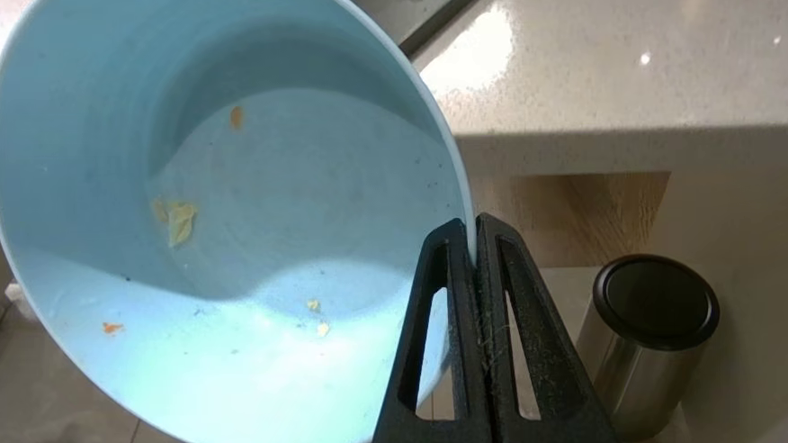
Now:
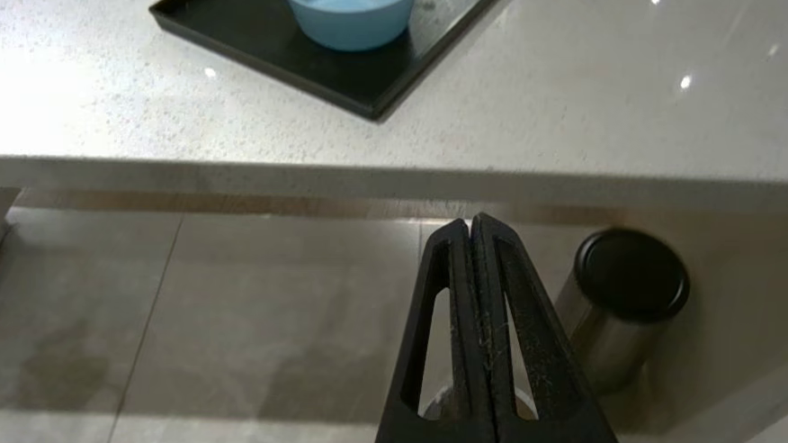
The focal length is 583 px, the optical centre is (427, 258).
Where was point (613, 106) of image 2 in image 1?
[619, 69]
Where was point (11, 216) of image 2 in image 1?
[10, 292]
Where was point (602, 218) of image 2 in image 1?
[616, 257]
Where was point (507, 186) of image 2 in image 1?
[513, 150]
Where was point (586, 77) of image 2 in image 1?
[587, 47]
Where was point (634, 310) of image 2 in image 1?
[663, 335]
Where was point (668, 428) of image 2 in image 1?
out of view
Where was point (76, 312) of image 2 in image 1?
[75, 386]
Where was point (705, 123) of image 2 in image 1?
[722, 77]
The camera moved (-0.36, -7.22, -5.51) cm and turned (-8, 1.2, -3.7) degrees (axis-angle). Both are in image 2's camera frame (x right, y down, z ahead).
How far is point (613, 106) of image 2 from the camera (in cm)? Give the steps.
In image 1: (619, 69)
Lens distortion: small
With the camera's turn undone = (619, 69) rotated by (8, -1.2, 3.7) degrees = (631, -11)
Shift in y = -11 − 106 = -117 px
Pixels from centre = -11 − 258 = -269 px
Depth = (focal length × move down − pixels from centre × move ahead) ÷ shift = (583 × (-7.22) − (-269) × (-5.51)) ÷ (-117) = (-4209.26 − 1482.19) ÷ (-117) = -5691.45 ÷ (-117) = 48.6 cm
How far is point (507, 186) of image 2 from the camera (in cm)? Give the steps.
In image 1: (513, 150)
Lens distortion: small
With the camera's turn undone = (513, 150) rotated by (8, -1.2, 3.7) degrees = (513, 69)
Shift in y = 69 − 186 = -117 px
Pixels from centre = 69 − 258 = -189 px
Depth = (focal length × move down − pixels from centre × move ahead) ÷ shift = (583 × (-7.22) − (-189) × (-5.51)) ÷ (-117) = (-4209.26 − 1041.39) ÷ (-117) = -5250.65 ÷ (-117) = 44.9 cm
